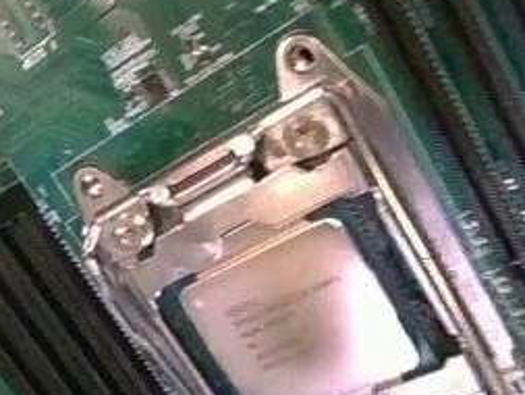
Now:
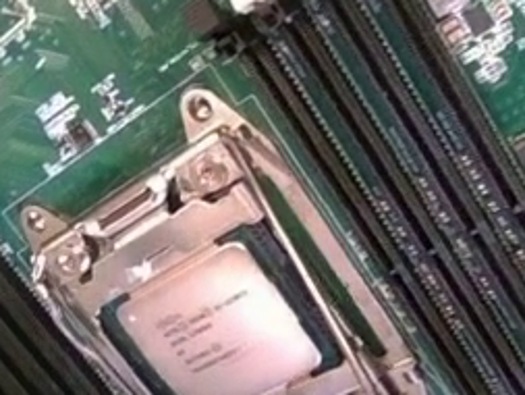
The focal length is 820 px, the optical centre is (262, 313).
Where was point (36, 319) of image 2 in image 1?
[82, 299]
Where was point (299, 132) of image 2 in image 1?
[419, 90]
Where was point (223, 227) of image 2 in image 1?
[316, 201]
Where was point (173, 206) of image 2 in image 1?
[258, 174]
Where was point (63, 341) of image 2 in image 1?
[111, 327]
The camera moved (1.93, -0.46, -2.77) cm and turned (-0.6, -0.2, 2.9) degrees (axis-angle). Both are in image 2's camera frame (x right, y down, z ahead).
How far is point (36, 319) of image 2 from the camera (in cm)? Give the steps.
Match in image 1: (82, 299)
Lens distortion: small
With the camera's turn undone = (82, 299) rotated by (0.6, 0.2, -2.9) degrees = (84, 299)
Parallax in x = 84 − 36 = 48 px
Pixels from centre = 84 − 262 = -178 px
Depth = (focal length × move right − pixels from centre × move ahead) ÷ parallax = (820 × 1.93 − (-178) × (-2.77)) ÷ 48 = (1582.6 − 493.06) ÷ 48 = 1089.54 ÷ 48 = 22.7 cm
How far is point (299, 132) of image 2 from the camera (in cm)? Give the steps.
Match in image 1: (419, 90)
Lens distortion: small
With the camera's turn undone = (419, 90) rotated by (0.6, 0.2, -2.9) degrees = (411, 73)
Parallax in x = 411 − 299 = 112 px
Pixels from centre = 411 − 262 = 149 px
Depth = (focal length × move right − pixels from centre × move ahead) ÷ parallax = (820 × 1.93 − 149 × (-2.77)) ÷ 112 = (1582.6 − (-412.73)) ÷ 112 = 1995.33 ÷ 112 = 17.8 cm
